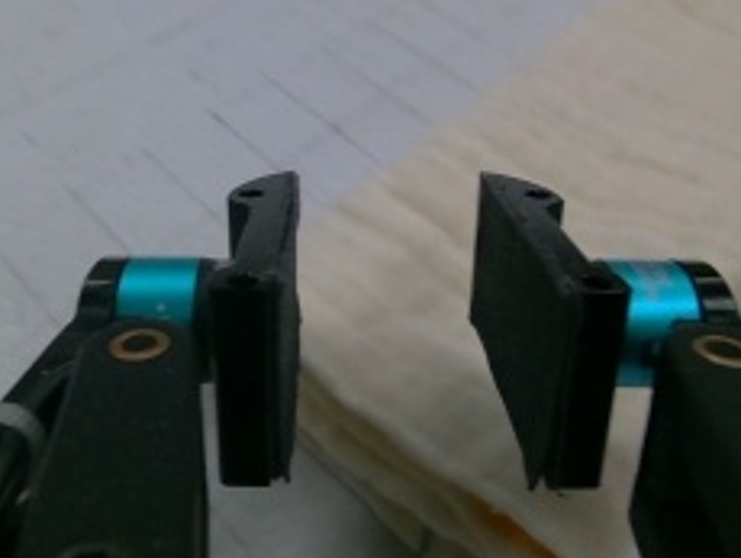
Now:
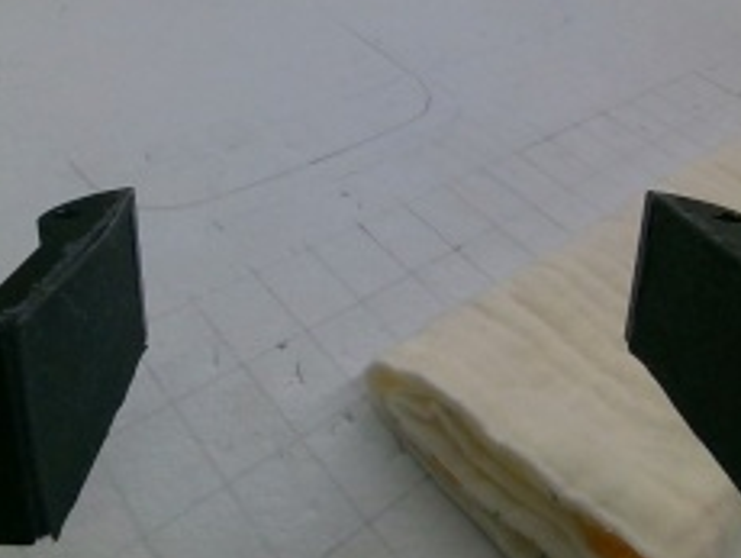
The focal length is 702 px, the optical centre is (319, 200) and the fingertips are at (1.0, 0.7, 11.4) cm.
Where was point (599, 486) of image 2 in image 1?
[487, 451]
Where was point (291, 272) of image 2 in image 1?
[122, 187]
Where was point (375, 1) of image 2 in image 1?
out of view
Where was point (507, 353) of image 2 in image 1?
[377, 271]
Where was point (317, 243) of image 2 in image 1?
[157, 145]
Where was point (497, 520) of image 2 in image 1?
[370, 488]
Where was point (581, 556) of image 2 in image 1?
[469, 531]
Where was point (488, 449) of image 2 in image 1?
[346, 411]
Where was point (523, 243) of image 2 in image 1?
[418, 110]
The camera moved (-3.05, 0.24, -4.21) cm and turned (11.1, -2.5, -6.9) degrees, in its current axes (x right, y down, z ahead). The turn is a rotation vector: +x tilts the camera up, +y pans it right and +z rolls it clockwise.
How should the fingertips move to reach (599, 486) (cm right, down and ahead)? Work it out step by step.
In image 1: (487, 451)
Lens distortion: small
With the camera's turn undone = (487, 451) rotated by (-11.1, 2.5, 6.9) degrees = (494, 645)
Parallax in y = 645 - 486 = 159 px
Pixels from centre = 645 - 200 = 445 px
Depth = (focal length · move down - pixels from centre · move ahead) / parallax = (702 · 0.24 - 445 · (-4.21)) / 159 = (168.48 - (-1873.45)) / 159 = 2041.93 / 159 = 12.8 cm
Right of the camera = (x - centre x) · depth / focal length = (599 - 319) · 12.8 / 702 = 5.1 cm
Down from the camera = (y - centre y) · depth / focal length = (486 - 200) · 12.8 / 702 = 5.2 cm
From the fingertips = (right, down, depth) - fingertips = (5.1, 5.2, 12.8) - (1.0, 0.7, 11.4) = (4.1, 4.5, 1.4) cm
Between the fingers? no
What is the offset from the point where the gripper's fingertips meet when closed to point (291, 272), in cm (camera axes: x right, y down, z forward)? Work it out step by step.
In image 1: (122, 187)
Lens distortion: small
With the camera's turn undone = (122, 187) rotated by (-11.1, 2.5, 6.9) degrees = (147, 301)
Parallax in x = 147 - 291 = -144 px
Pixels from centre = 147 - 319 = -172 px
Depth = (focal length · move right - pixels from centre · move ahead) / parallax = (702 · (-3.05) - (-172) · (-4.21)) / (-144) = (-2141.1 - 724.12) / (-144) = -2865.22 / (-144) = 19.9 cm
Right of the camera = (x - centre x) · depth / focal length = (291 - 319) · 19.9 / 702 = -0.8 cm
Down from the camera = (y - centre y) · depth / focal length = (272 - 200) · 19.9 / 702 = 2.0 cm
From the fingertips = (right, down, depth) - fingertips = (-0.8, 2.0, 19.9) - (1.0, 0.7, 11.4) = (-1.8, 1.3, 8.5) cm
Between the fingers? no
